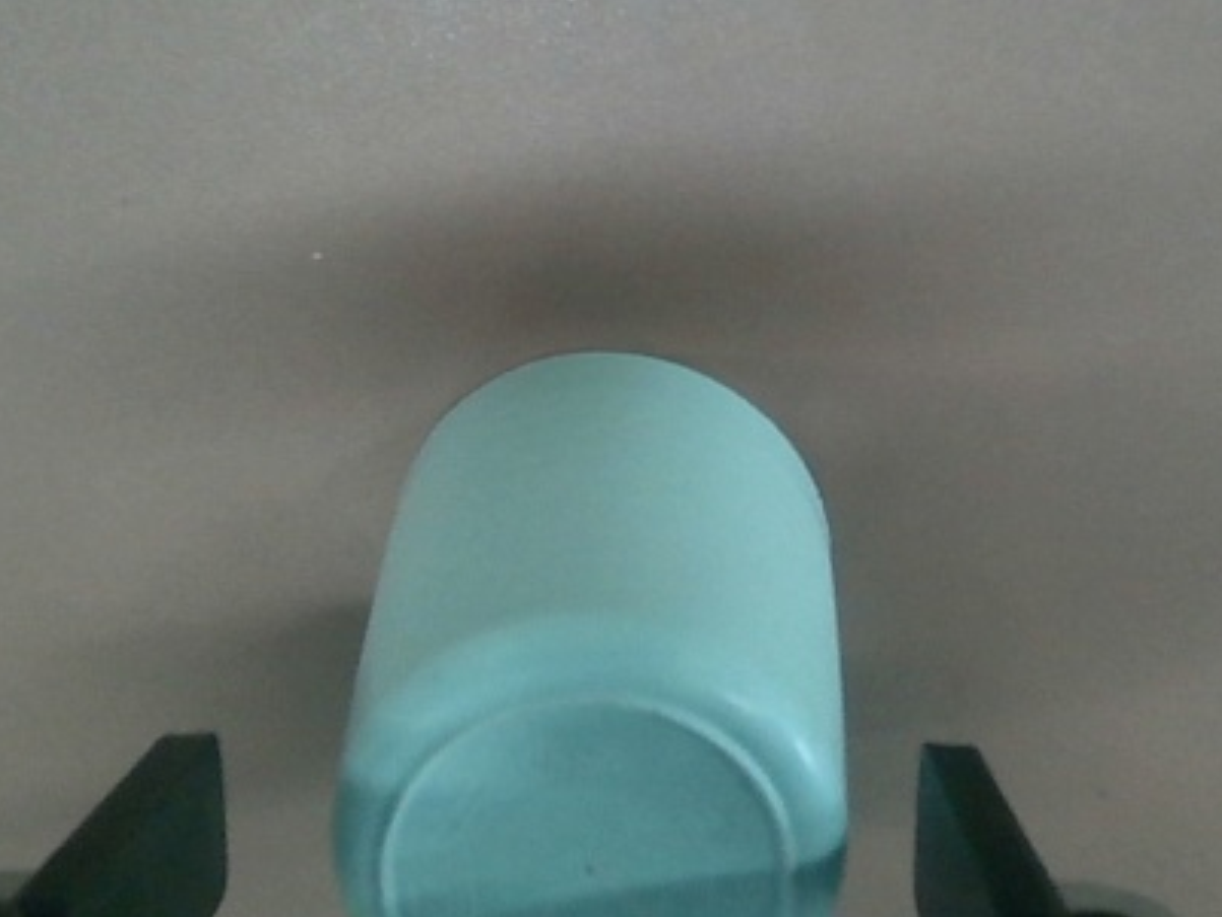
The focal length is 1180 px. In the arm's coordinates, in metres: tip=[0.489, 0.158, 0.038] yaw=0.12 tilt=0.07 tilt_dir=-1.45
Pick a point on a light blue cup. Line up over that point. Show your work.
Light blue cup: at (595, 802)
Spot straight below the gripper: (582, 772)
Gap right in the image ≈ 0.004 m
Gap up in the image ≈ 0.020 m (as if seen from straight overhead; perspective puts the point's pixel below the landing spot)
Image right, in the arm's axes = (cos(yaw), sin(yaw)) = (cos(0.12), sin(0.12)) = (0.993, 0.120)
Image up, in the arm's axes = (-sin(yaw), cos(yaw)) = (-0.120, 0.993)
Move = gap right × image right + gap up × image up = 0.004 × (0.993, 0.120) + 0.020 × (-0.120, 0.993) = (0.002, 0.020) m
Target = tip + move = (0.489, 0.158) + (0.002, 0.020) = (0.491, 0.178) m
Length of the move = √(0.002² + 0.020²) = 0.02010 m
Lined up before moving (within 0.02 m)? 0.02010 ≥ 0.02, so no
